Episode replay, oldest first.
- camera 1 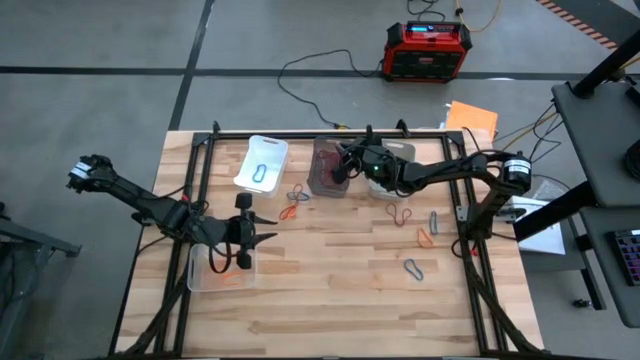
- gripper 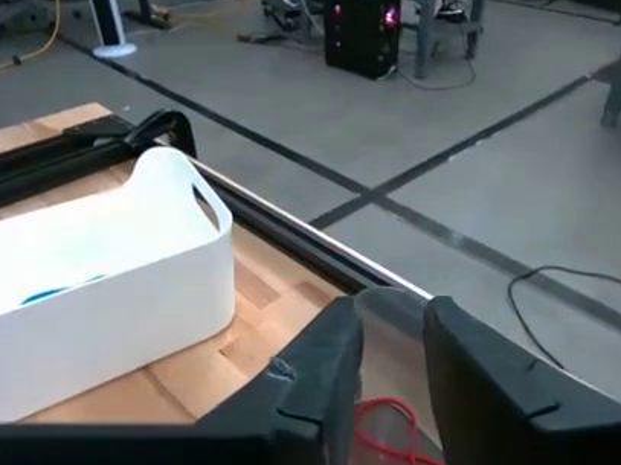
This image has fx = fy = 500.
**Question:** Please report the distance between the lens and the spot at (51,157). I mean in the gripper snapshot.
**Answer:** Around 0.543 m

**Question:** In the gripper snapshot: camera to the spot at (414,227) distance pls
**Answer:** Around 1.888 m

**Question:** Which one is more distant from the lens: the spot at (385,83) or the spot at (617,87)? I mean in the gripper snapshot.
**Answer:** The spot at (385,83)

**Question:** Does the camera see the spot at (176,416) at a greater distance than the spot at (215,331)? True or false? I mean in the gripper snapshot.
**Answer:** False

